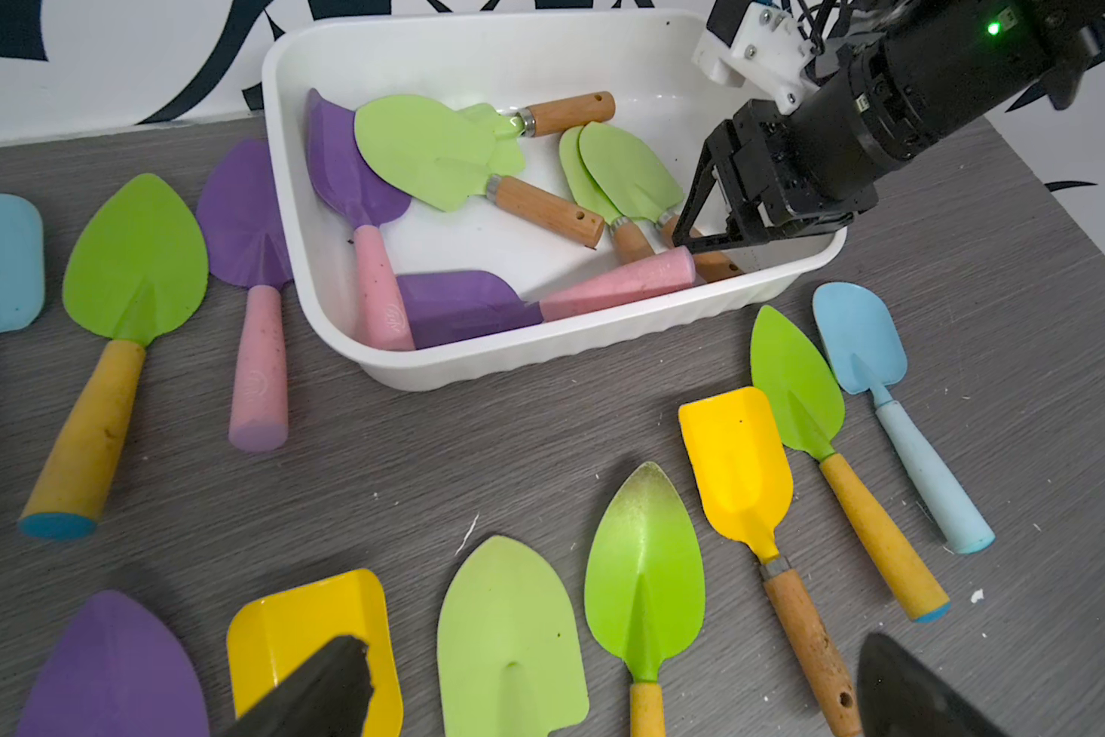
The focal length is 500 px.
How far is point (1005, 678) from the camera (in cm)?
32.2
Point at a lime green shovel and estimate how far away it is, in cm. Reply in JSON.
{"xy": [508, 651], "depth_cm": 26.7}
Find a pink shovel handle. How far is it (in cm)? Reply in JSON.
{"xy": [262, 406], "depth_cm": 26.0}
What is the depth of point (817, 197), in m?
0.28
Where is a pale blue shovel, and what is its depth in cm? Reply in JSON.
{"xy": [855, 320], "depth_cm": 40.9}
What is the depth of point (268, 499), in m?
0.28
